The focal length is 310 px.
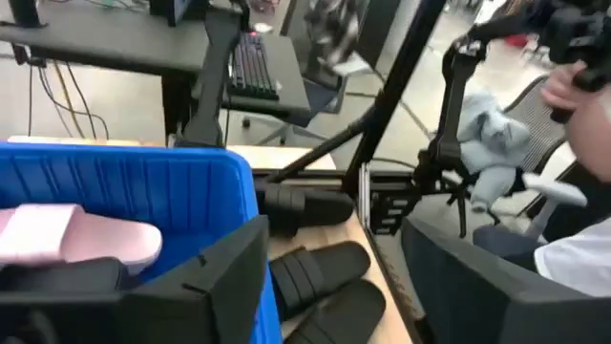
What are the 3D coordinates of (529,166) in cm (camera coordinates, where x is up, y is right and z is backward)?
(4.4, 118.2, -163.6)

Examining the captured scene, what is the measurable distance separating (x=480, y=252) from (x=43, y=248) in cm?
52.0

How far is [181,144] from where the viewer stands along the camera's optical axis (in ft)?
1.817

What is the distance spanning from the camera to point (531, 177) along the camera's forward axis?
49.46 inches

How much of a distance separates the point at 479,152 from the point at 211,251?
1.832m

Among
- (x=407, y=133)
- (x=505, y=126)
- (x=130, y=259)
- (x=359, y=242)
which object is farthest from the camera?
(x=407, y=133)

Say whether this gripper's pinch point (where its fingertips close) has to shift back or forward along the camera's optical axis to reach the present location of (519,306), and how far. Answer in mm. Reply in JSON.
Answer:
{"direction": "back", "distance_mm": 54}

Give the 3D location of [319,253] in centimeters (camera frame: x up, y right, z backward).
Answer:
(-15.5, 2.2, -61.1)

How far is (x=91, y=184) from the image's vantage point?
1.539ft

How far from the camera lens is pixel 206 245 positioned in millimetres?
592

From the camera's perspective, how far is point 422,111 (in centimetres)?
312.1

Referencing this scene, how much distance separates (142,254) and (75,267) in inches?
3.84

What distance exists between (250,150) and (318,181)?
199 millimetres

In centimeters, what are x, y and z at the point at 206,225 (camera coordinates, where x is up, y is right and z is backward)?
(-9.7, -19.2, -58.6)

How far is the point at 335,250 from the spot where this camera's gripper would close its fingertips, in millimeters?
535

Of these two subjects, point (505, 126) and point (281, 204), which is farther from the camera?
point (505, 126)

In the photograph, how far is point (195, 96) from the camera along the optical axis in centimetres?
59.0

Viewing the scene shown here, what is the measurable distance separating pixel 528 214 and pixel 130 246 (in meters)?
2.350

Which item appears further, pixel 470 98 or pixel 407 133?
pixel 407 133

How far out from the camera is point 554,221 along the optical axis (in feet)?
4.291

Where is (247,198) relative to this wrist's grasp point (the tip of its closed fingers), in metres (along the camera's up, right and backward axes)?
(-0.015, -0.098, -0.342)

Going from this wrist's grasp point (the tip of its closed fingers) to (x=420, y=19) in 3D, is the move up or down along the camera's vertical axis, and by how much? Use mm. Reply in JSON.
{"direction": "up", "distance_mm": 285}

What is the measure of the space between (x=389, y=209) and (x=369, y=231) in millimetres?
173

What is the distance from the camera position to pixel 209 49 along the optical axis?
0.602m

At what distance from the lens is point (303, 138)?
231.2cm

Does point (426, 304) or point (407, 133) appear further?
point (407, 133)

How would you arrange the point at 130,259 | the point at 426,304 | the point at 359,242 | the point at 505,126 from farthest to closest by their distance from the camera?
the point at 505,126, the point at 359,242, the point at 130,259, the point at 426,304
